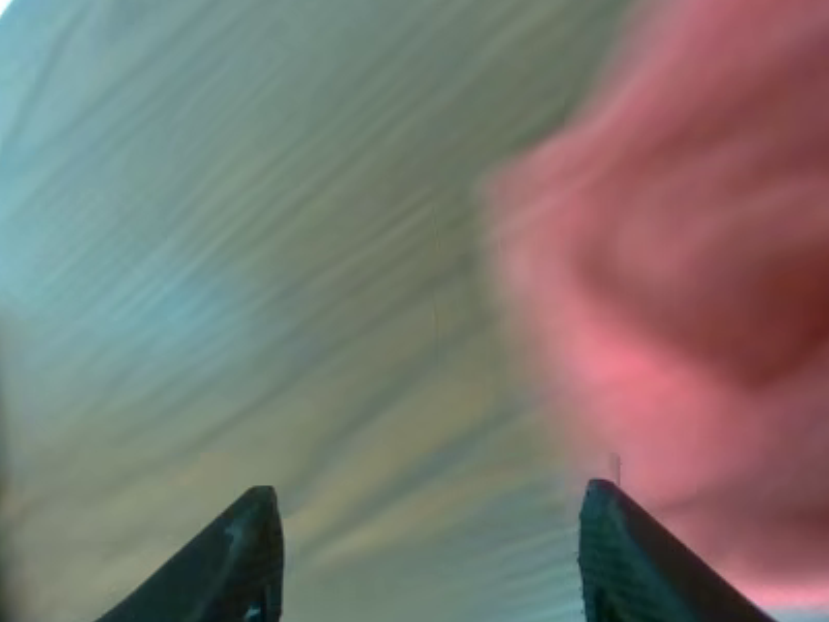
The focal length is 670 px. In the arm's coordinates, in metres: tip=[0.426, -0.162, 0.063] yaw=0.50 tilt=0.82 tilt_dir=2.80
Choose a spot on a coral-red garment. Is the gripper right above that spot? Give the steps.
Coral-red garment: pixel (796, 222)
Spot straight below the gripper: (607, 486)
Gap right in the picture ≈ 0.042 m
Gap up in the picture ≈ 0.054 m
Picture right, in the arm's axes = (cos(yaw), sin(yaw)) = (cos(0.50), sin(0.50)) = (0.878, 0.479)
Picture up, in the arm's axes = (-sin(yaw), cos(yaw)) = (-0.479, 0.878)
Move = gap right · picture right + gap up · picture up = 0.042 · (0.878, 0.479) + 0.054 · (-0.479, 0.878) = (0.011, 0.068) m
New position = tip + move = (0.426, -0.162) + (0.011, 0.068) = (0.437, -0.094) m
Distance to move = √(0.011² + 0.068²) = 0.069 m
Lined up (within 0.02 m)? 0.069 ≥ 0.02, so no
